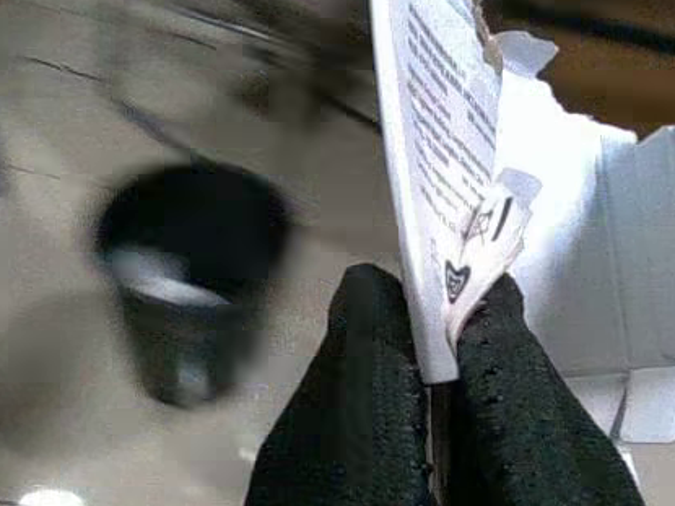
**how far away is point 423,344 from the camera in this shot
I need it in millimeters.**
70mm.

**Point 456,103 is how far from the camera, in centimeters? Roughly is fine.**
10cm.

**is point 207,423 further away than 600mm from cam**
Yes.

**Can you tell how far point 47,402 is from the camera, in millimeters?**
889mm.

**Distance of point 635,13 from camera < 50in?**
Yes.

